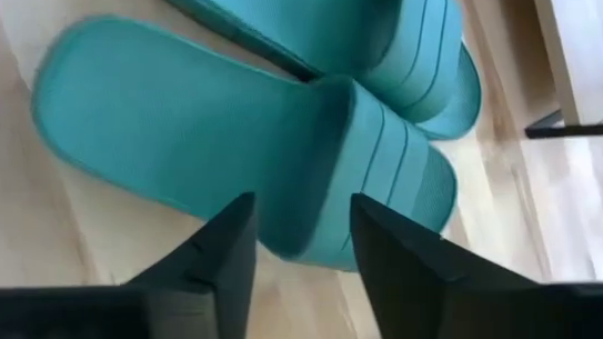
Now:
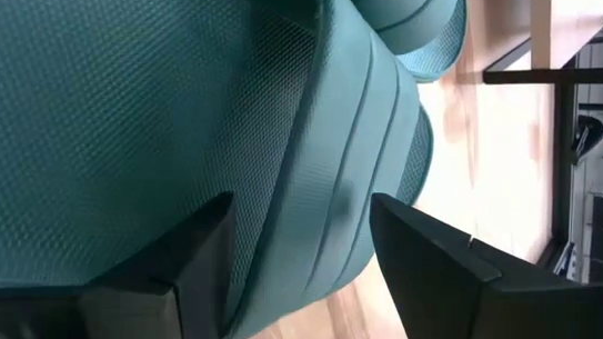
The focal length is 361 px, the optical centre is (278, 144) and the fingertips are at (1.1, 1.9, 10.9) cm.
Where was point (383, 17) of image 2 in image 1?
[402, 100]
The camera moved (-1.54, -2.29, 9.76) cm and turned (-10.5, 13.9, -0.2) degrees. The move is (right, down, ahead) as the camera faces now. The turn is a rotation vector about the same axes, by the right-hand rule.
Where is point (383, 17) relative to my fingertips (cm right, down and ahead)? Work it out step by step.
Same point in image 1: (402, 100)
Lens distortion: small
Corrected for the turn = (402, 100) rotated by (10.5, -13.9, 0.2) degrees = (313, 35)
Shift in x = 313 - 383 = -70 px
Pixels from centre = 313 - 278 = 35 px
Depth = (focal length · move right - pixels from centre · move ahead) / shift = (361 · (-1.54) - 35 · 9.76) / (-70) = (-555.94 - 341.6) / (-70) = -897.54 / (-70) = 12.8 cm
Right of the camera = (x - centre x) · depth / focal length = (383 - 278) · 12.8 / 361 = 3.7 cm
Down from the camera = (y - centre y) · depth / focal length = (17 - 144) · 12.8 / 361 = -4.5 cm
From the fingertips = (right, down, depth) - fingertips = (3.7, -4.5, 12.8) - (1.1, 1.9, 10.9) = (2.6, -6.4, 1.9) cm
Would the fingertips close on that exact spot? no
